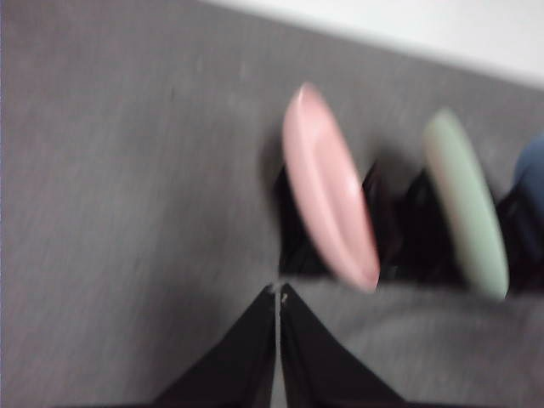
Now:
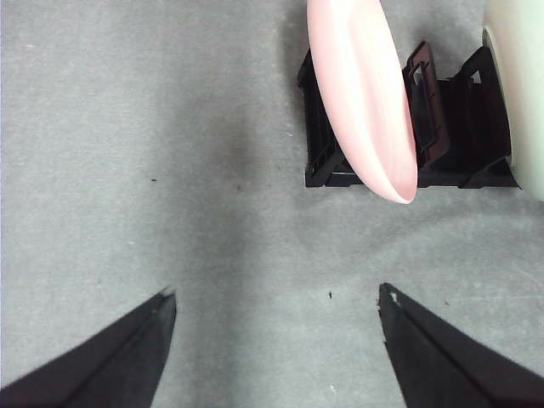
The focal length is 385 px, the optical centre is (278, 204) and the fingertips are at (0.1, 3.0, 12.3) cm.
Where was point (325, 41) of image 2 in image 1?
[297, 161]
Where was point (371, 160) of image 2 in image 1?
[339, 249]
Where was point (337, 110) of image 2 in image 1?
[307, 212]
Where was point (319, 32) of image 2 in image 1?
[292, 154]
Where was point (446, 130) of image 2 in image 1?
[399, 230]
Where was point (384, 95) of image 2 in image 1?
[347, 203]
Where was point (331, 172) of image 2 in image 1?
[301, 262]
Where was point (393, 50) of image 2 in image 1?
[353, 170]
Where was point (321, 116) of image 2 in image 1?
[293, 217]
